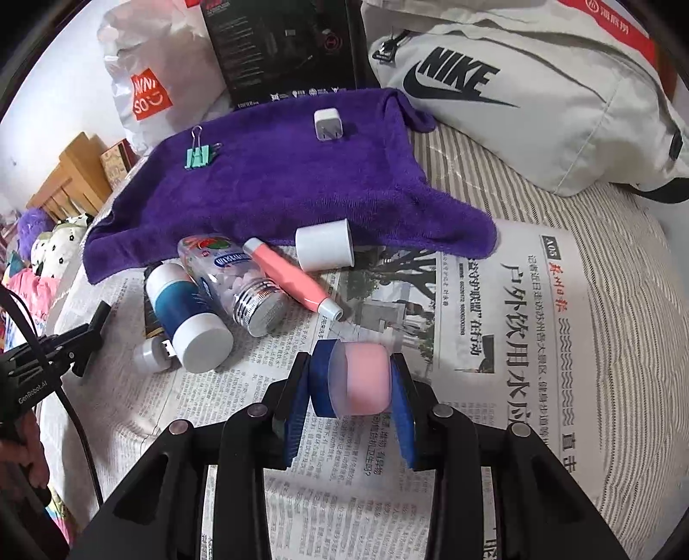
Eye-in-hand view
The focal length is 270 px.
By my estimate, the point at x=200, y=396 is 13.5 centimetres from the camera.
The depth of the point at x=221, y=271 is 13.6 centimetres.
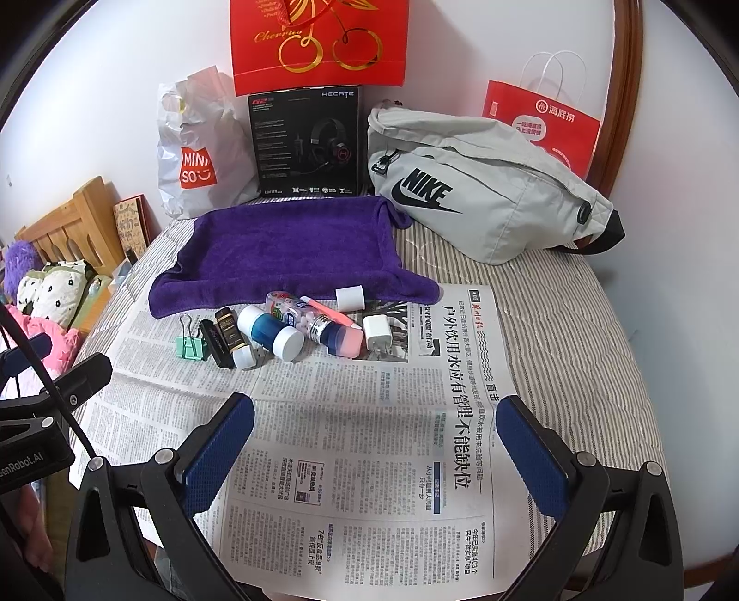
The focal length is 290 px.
By my estimate, the point at x=316, y=181 is 51.3 centimetres from the camera.
The depth of the point at x=299, y=545 is 17.2 centimetres.
